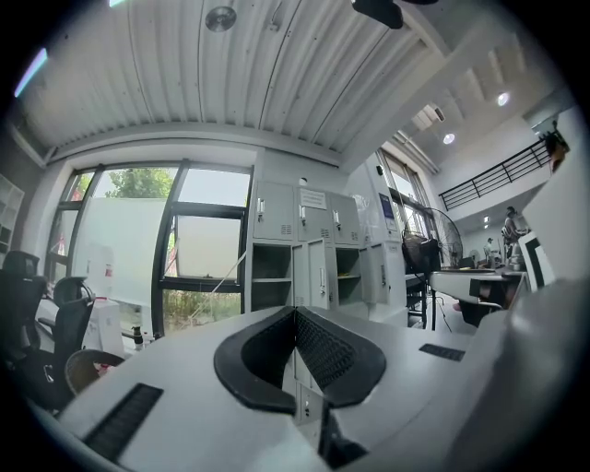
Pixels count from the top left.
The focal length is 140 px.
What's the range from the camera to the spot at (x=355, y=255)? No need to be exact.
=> ~1.2 metres
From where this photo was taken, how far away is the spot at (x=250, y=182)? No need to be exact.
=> ~1.7 metres
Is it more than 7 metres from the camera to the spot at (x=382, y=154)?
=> No
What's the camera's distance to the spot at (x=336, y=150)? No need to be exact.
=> ~1.9 metres
